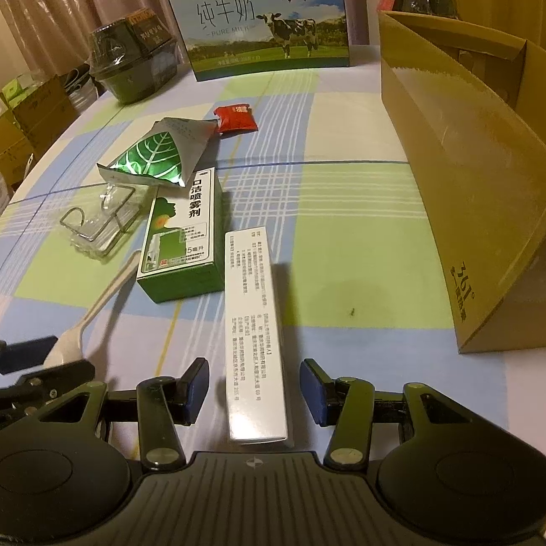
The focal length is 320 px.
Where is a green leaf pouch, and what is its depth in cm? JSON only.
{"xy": [156, 155], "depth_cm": 24.5}
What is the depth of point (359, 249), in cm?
21.6
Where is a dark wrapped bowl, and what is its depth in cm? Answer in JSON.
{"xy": [128, 71], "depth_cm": 41.4}
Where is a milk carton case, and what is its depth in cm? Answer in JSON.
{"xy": [267, 38], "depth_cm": 38.3}
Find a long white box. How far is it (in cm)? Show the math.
Location: (252, 331)
Endpoints: (225, 339), (279, 334)
Span in pixels = sqrt((279 - 225)^2 + (339 - 334)^2) = 54 px
Real span: about 2.6 cm
Distance = focal length * real span / span in pixels = 320 * 2.6 / 54 = 15.4 cm
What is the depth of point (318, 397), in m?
0.10
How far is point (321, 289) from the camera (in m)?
0.20
